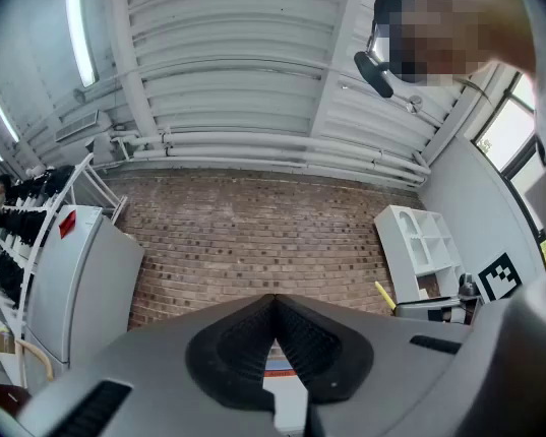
The direct distance between the surface at [396, 149] and the surface at [186, 262] works out to 294 cm.
Of the surface at [396, 149] and the surface at [355, 110], the one sitting further away is the surface at [396, 149].
A string stretched from the surface at [355, 110] to the surface at [341, 288] would measure 189 cm.
From the lens, the surface at [186, 262] is about 111 cm away.
